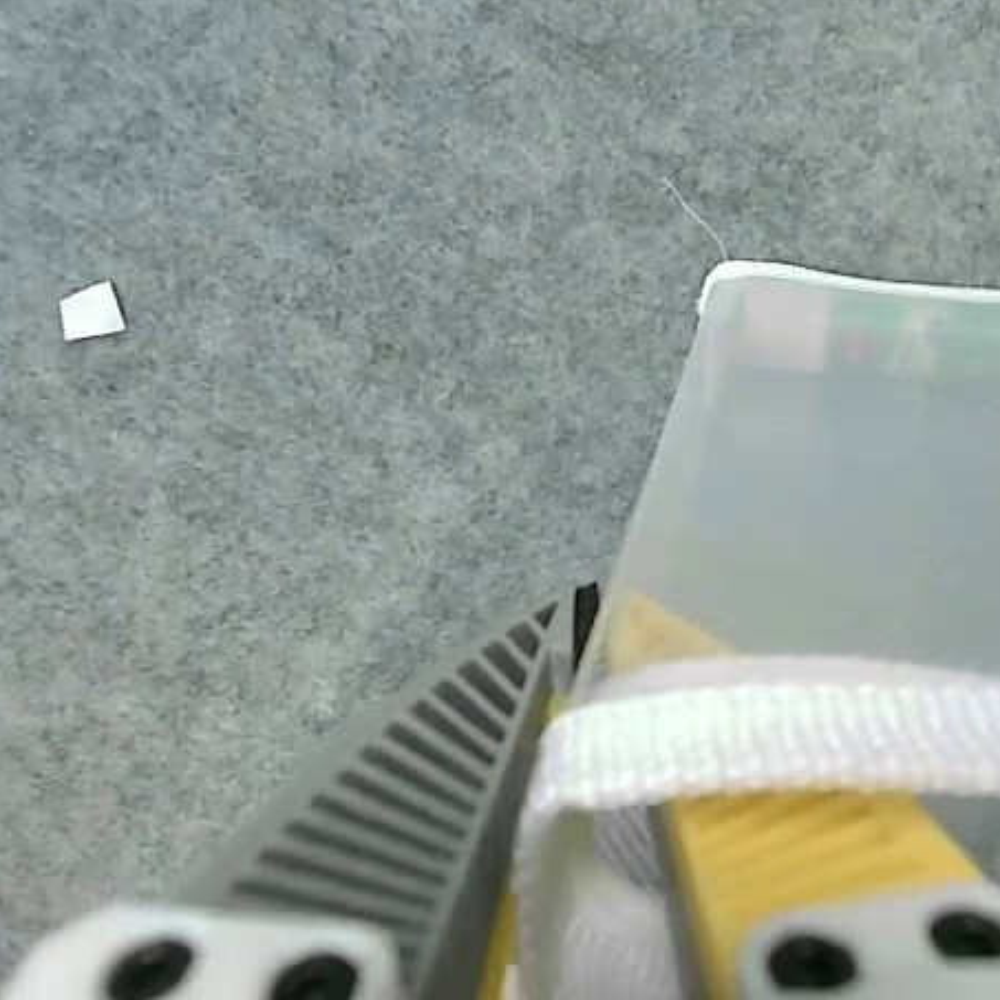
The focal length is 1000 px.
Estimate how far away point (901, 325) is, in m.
0.212
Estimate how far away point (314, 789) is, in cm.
6.8
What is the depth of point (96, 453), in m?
0.259
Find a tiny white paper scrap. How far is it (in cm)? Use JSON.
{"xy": [93, 314], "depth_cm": 25.5}
